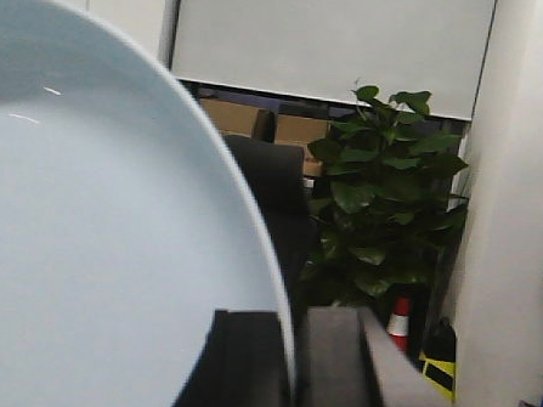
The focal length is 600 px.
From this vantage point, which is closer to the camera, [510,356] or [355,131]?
[510,356]

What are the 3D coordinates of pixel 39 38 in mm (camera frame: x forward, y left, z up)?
(149, 57, 41)

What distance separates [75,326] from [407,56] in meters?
2.884

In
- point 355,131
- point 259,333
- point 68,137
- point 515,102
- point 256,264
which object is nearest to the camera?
point 259,333

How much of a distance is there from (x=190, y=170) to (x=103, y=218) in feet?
0.085

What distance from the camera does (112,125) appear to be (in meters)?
0.150

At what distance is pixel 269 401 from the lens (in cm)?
8.5

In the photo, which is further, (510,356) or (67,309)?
(510,356)

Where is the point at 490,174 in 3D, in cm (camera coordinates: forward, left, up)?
(223.9, -82.1, 11.0)

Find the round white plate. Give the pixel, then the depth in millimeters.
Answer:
(57, 254), 150 millimeters

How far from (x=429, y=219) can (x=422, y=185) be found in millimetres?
175

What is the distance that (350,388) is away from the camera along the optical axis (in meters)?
0.091

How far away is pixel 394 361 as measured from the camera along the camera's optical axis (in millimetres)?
94

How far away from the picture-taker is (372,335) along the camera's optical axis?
0.102m

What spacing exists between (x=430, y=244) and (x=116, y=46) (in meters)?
2.479

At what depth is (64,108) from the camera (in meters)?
0.156

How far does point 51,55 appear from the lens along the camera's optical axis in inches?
5.97

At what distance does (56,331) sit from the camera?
0.485 ft
